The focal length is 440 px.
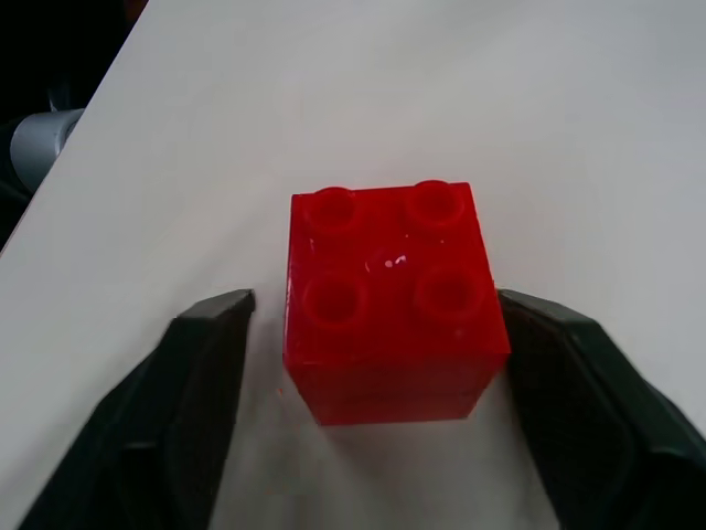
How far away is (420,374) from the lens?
2.94 inches

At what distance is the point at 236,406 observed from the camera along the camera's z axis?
0.280 ft

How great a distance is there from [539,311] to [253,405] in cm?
6.3

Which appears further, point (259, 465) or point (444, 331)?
point (259, 465)

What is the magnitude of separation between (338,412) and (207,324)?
1.19 inches

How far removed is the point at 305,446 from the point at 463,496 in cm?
3.3

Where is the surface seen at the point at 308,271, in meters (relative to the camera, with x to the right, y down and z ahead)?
(-0.007, 0.001, 0.076)

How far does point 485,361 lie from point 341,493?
42 mm

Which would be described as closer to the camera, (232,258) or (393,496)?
(393,496)

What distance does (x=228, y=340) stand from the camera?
82 mm

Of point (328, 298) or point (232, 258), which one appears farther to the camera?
point (232, 258)

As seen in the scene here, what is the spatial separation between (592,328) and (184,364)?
0.220 ft

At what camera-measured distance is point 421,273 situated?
73mm

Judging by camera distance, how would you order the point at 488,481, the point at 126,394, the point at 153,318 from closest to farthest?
1. the point at 126,394
2. the point at 488,481
3. the point at 153,318

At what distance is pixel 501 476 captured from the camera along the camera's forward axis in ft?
0.282

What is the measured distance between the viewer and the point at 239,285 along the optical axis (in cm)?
11.0

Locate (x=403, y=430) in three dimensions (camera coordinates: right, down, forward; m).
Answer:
(0.012, 0.035, 0.092)

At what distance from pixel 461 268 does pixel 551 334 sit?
0.021 m

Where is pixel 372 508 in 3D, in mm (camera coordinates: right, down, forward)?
(5, 48, 85)

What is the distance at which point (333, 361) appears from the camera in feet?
0.226

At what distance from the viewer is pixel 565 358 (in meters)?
0.072

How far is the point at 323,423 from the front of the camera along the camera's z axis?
91 millimetres

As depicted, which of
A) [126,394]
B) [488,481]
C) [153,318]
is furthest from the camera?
[153,318]
